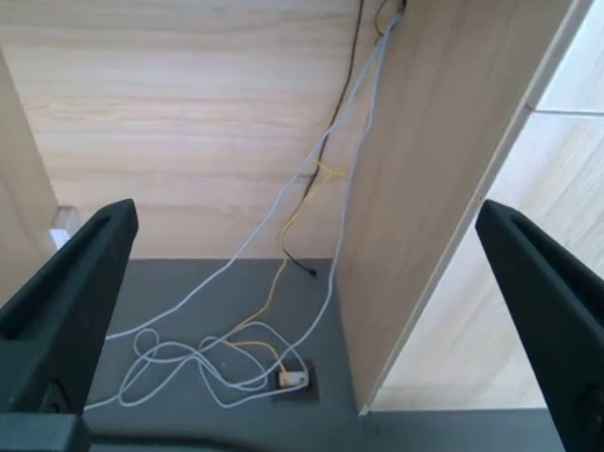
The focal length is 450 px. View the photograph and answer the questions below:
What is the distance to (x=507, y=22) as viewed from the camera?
0.519 meters

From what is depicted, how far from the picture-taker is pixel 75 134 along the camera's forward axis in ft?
3.268

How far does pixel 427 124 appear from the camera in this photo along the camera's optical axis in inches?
28.32

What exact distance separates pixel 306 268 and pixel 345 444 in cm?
47.1

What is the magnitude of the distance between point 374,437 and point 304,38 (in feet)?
2.875

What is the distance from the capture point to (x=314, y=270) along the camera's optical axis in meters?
1.314

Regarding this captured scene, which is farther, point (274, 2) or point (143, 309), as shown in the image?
point (143, 309)

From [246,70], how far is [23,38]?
420 mm

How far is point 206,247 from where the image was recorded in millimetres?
1298

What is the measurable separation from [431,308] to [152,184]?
2.390ft

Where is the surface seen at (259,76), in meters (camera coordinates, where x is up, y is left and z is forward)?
(0.303, 0.087, 0.942)

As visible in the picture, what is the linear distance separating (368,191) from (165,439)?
0.708m

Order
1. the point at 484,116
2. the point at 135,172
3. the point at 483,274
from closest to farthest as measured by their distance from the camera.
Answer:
the point at 484,116
the point at 483,274
the point at 135,172

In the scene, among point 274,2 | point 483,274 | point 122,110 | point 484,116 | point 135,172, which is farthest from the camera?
point 135,172

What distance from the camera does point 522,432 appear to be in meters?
1.102

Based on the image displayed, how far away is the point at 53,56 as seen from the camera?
0.870 m

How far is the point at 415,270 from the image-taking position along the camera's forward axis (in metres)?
0.759

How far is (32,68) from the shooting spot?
883mm

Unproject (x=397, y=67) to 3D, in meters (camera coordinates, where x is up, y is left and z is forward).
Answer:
(0.288, -0.173, 0.853)

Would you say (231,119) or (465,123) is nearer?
(465,123)

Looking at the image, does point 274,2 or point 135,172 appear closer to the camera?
point 274,2

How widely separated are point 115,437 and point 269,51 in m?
0.887

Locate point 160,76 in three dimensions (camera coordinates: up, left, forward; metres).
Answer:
(0.300, 0.287, 0.921)
